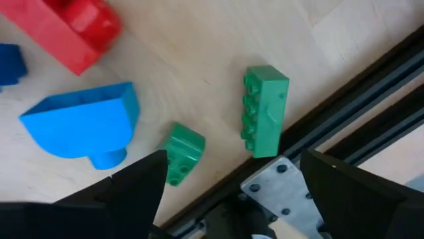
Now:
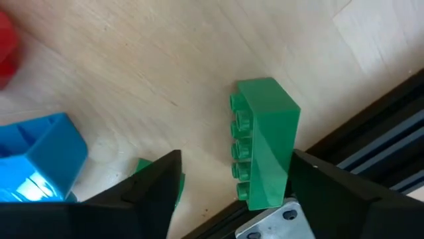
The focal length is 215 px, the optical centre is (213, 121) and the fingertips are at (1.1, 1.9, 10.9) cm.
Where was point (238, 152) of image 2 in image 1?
[249, 112]
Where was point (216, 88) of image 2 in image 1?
[235, 71]
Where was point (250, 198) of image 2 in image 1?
[255, 147]
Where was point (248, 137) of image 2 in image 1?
[256, 101]
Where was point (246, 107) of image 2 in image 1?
[255, 78]
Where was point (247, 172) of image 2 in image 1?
[254, 127]
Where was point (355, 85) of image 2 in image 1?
[326, 76]
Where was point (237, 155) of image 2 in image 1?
[248, 114]
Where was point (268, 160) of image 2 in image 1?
[269, 117]
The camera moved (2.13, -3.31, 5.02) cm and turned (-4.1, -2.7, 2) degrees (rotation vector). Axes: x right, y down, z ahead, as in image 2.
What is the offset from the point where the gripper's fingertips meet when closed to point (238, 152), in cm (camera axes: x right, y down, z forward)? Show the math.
Same point in image 1: (249, 112)
Lens distortion: small
Without the rotation = (249, 112) rotated by (4.1, 2.7, -2) degrees = (259, 95)
Parallax in y = 95 - 152 = -57 px
Pixels from centre = 95 - 121 = -26 px
Depth = (focal length · move down - pixels from centre · move ahead) / parallax = (215 · (-3.31) - (-26) · 5.02) / (-57) = (-711.65 - (-130.52)) / (-57) = -581.13 / (-57) = 10.2 cm
Right of the camera = (x - centre x) · depth / focal length = (238 - 213) · 10.2 / 215 = 1.2 cm
Down from the camera = (y - centre y) · depth / focal length = (152 - 121) · 10.2 / 215 = 1.5 cm
Offset = (right, down, depth) - fingertips = (1.2, 1.5, 10.2) - (1.1, 1.9, 10.9) = (0.1, -0.4, -0.7) cm
If I closed now, would that point be between the fingertips? yes
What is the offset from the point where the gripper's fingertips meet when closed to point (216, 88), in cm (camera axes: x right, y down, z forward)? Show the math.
Same point in image 1: (235, 71)
Lens distortion: small
Without the rotation = (235, 71) rotated by (4.1, 2.7, -2) degrees = (244, 53)
Parallax in y = 53 - 88 = -35 px
Pixels from centre = 53 - 121 = -68 px
Depth = (focal length · move down - pixels from centre · move ahead) / parallax = (215 · (-3.31) - (-68) · 5.02) / (-35) = (-711.65 - (-341.36)) / (-35) = -370.29 / (-35) = 10.6 cm
Right of the camera = (x - centre x) · depth / focal length = (216 - 213) · 10.6 / 215 = 0.1 cm
Down from the camera = (y - centre y) · depth / focal length = (88 - 121) · 10.6 / 215 = -1.6 cm
Offset = (right, down, depth) - fingertips = (0.1, -1.6, 10.6) - (1.1, 1.9, 10.9) = (-1.0, -3.5, -0.3) cm
If I closed now, would that point be between the fingertips? no
